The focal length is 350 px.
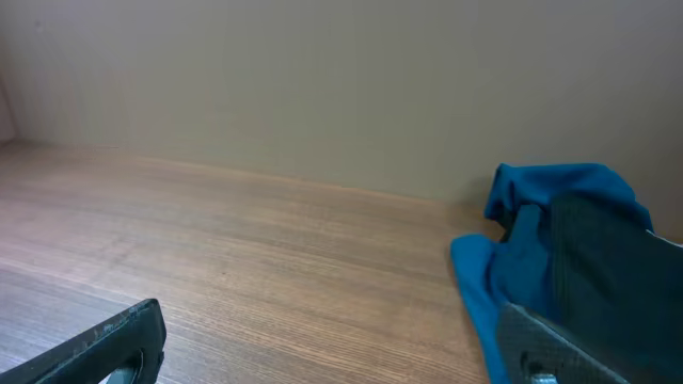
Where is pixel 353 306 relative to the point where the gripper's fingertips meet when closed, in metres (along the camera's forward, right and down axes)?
(0.273, 0.017, 0.088)

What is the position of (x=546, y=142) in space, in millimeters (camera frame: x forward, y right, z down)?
(529, 321, -75)

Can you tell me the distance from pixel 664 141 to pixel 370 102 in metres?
0.424

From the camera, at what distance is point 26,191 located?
593mm

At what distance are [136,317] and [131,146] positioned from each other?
0.817 meters

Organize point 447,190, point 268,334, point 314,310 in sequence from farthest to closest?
point 447,190, point 314,310, point 268,334

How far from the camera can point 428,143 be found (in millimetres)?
581

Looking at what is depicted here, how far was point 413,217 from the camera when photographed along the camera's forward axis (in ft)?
1.816

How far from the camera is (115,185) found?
24.72 inches

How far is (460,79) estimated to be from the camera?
1.720ft

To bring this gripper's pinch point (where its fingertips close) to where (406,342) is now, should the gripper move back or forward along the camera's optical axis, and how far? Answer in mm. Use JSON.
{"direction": "forward", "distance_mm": 231}

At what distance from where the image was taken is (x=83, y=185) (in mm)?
623

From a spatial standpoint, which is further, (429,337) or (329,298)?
(329,298)

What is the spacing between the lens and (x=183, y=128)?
2.331 feet

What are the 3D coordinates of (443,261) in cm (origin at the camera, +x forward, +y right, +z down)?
(44.6, 13.6, 9.2)

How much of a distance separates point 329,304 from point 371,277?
0.068 metres

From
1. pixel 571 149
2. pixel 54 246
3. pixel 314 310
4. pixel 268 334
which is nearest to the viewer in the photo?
pixel 268 334

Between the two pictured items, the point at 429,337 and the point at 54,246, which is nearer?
the point at 429,337

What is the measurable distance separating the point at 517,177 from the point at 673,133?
0.234m

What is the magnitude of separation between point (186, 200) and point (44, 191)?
0.836 ft

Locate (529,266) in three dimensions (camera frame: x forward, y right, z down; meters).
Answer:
(0.369, 0.206, 0.081)

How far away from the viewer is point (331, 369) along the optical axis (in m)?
0.298

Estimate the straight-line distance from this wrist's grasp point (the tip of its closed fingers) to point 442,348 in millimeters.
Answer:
271

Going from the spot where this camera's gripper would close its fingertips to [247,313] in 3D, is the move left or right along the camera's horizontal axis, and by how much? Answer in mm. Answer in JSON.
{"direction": "left", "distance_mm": 93}

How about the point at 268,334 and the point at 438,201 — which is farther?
the point at 438,201

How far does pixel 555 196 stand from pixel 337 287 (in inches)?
12.24

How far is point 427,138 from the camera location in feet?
1.897
